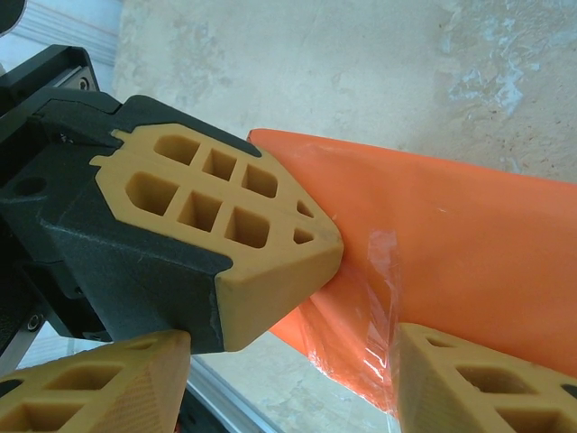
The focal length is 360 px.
Of pixel x=324, y=35 and the paper seen at x=451, y=216, nearest the camera position is the paper seen at x=451, y=216.
Pixel x=18, y=269 appears at a camera distance of 3.3 inches.
Measured in 3D, the distance from pixel x=352, y=180 to the paper seen at x=451, y=216 is 1.1 inches.
Along the camera's viewing axis, pixel x=311, y=27 is 11.8 inches out.
The real-world distance between pixel x=68, y=41 and pixel x=513, y=271 is approximately 25.1 inches.
